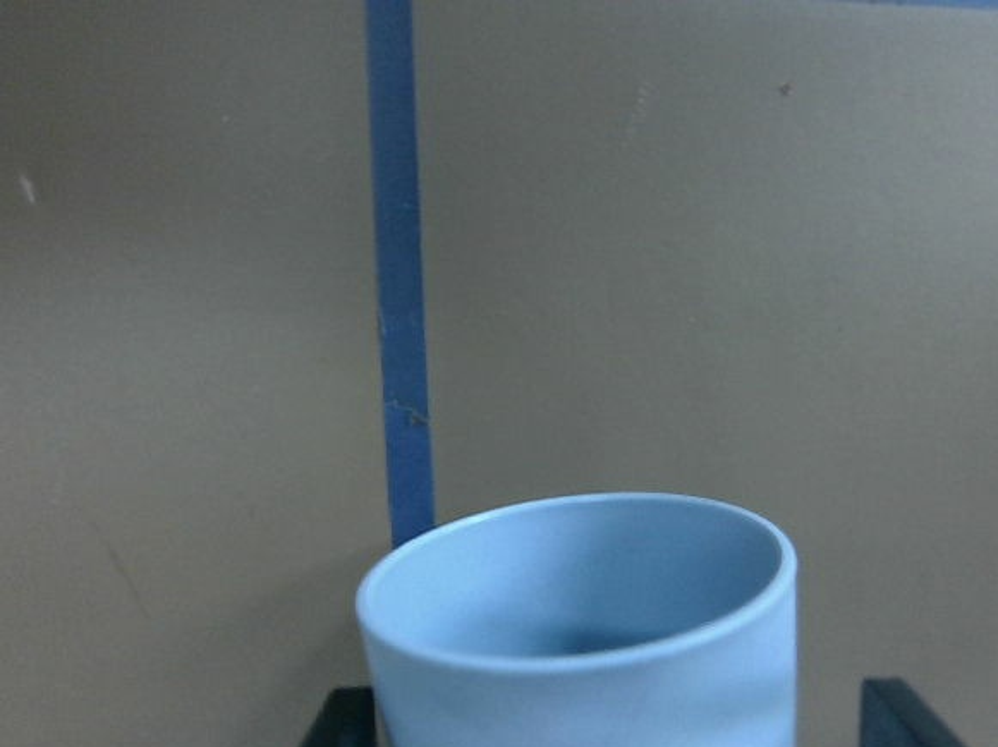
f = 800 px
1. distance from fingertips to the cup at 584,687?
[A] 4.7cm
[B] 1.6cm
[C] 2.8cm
[A] 4.7cm
